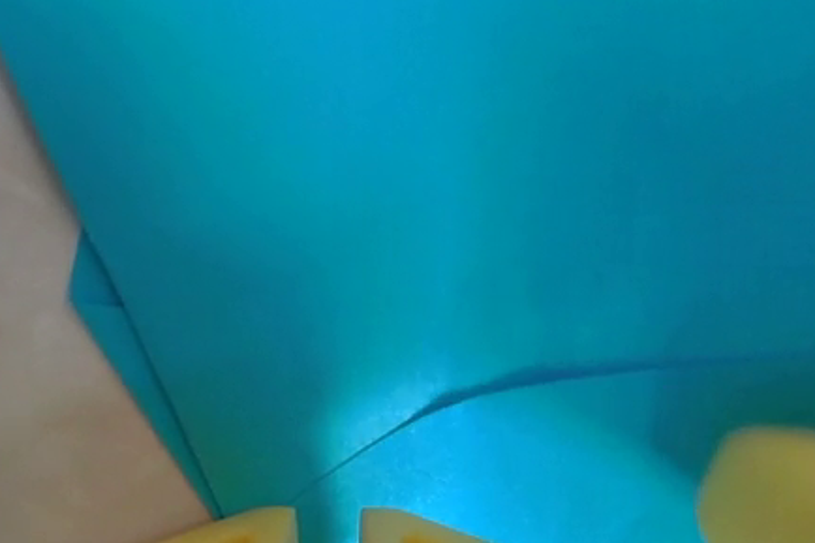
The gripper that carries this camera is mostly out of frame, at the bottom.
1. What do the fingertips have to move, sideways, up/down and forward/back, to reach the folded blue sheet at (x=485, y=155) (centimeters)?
Reaching the folded blue sheet at (x=485, y=155) means the fingers travel 1.9 centimetres right, 4.5 centimetres up and 2.0 centimetres forward.
